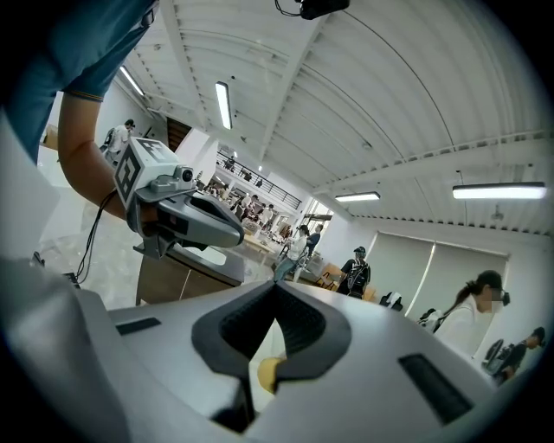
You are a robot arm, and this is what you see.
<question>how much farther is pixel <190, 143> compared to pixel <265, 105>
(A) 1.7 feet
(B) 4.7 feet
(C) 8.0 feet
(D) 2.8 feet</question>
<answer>B</answer>
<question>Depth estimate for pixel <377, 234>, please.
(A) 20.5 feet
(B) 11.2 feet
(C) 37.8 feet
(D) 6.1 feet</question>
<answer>B</answer>
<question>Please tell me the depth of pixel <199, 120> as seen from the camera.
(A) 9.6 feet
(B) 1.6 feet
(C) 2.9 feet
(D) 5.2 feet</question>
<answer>A</answer>
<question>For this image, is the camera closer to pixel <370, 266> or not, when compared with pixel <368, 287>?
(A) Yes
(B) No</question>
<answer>B</answer>
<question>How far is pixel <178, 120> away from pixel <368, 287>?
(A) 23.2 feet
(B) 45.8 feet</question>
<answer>A</answer>
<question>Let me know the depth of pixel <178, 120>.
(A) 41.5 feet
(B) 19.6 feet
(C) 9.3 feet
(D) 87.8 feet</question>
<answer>C</answer>
